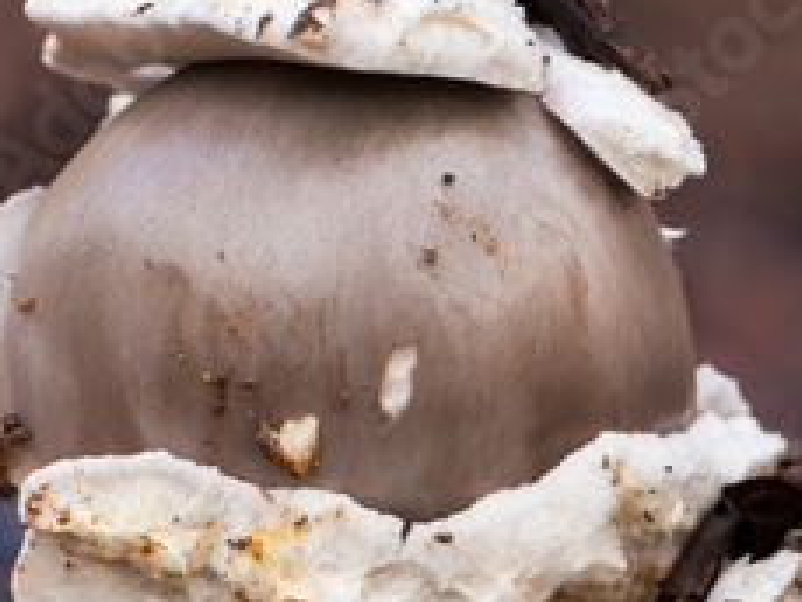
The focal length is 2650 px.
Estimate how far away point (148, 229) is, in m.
0.189
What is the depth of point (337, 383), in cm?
18.5
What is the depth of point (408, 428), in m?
0.185
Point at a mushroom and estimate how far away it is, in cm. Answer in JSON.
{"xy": [337, 397], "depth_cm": 18.5}
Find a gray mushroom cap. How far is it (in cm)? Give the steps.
Location: (341, 288)
Opposite edges: (19, 281), (684, 302)
Span in pixels = sqrt((684 - 19)^2 + (302 - 281)^2) = 665 px
True span: about 4.7 cm
Distance = focal length * true span / span in pixels = 2650 * 4.7 / 665 = 18.7 cm
